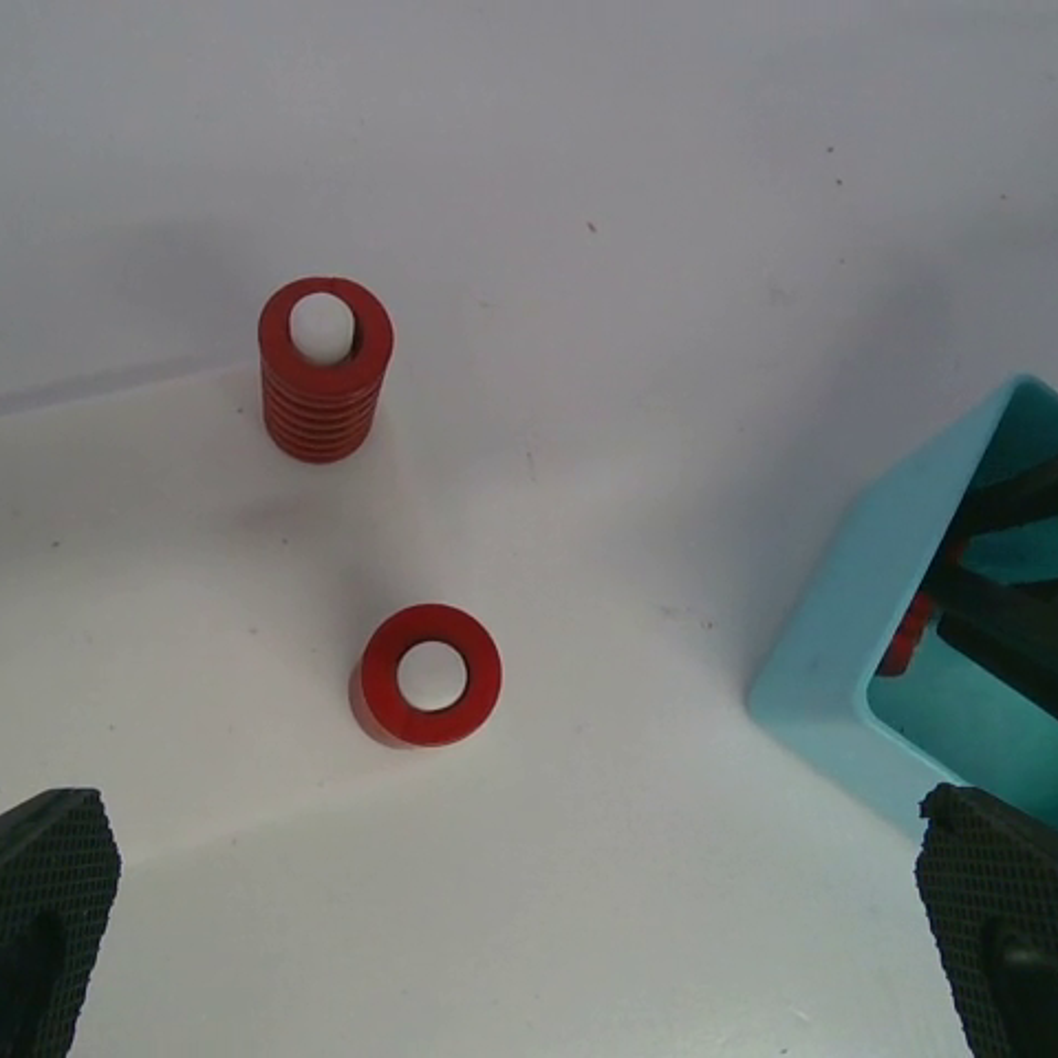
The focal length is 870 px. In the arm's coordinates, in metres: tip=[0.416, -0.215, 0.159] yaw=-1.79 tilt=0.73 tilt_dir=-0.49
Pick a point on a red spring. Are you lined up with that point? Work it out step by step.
Red spring: pixel (430, 673)
Going straight down, the gripper lands at: (382, 801)
Offset right in the picture: about 0.003 m
Offset up in the picture: about 0.027 m
Picture right, in the arm's axes = (cos(yaw), sin(yaw)) = (cos(-1.79), sin(-1.79)) = (-0.217, -0.976)
Picture up, in the arm's axes = (-sin(yaw), cos(yaw)) = (0.976, -0.217)
Move = offset right * picture right + offset up * picture up = 0.003 * (-0.217, -0.976) + 0.027 * (0.976, -0.217) = (0.026, -0.009) m
Goal = tip + move = (0.416, -0.215) + (0.026, -0.009) = (0.442, -0.224) m
Distance to move = sqrt(0.026^2 + (-0.009)^2) = 0.028 m
Lined up (within 0.02 m)? 0.028 >= 0.02, so no
